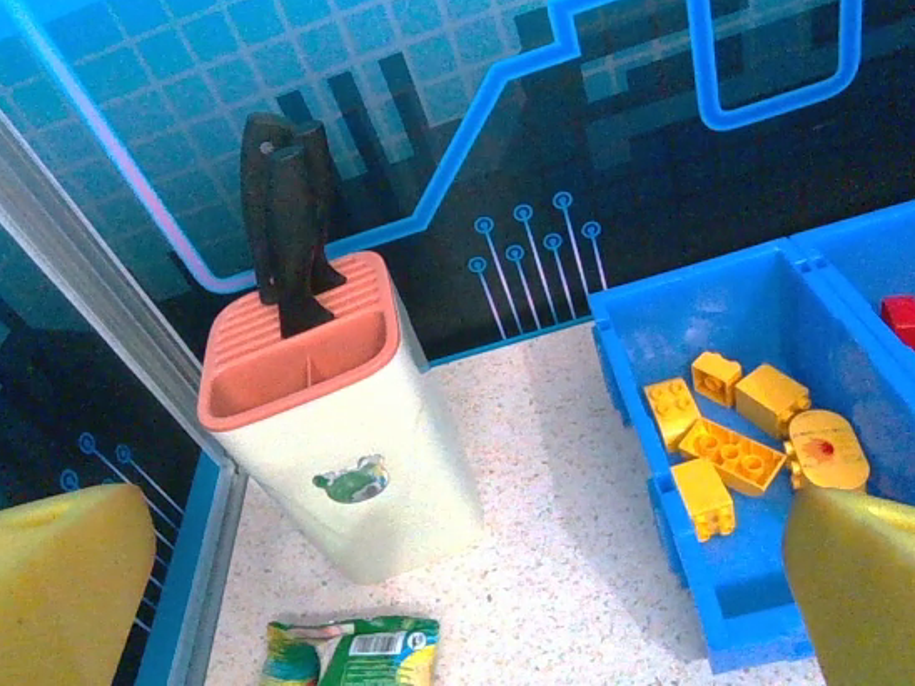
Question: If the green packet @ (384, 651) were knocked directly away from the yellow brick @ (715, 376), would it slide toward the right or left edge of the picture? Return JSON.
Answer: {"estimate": "left"}

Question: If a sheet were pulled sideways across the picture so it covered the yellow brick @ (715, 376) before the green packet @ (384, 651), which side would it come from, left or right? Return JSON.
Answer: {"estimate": "right"}

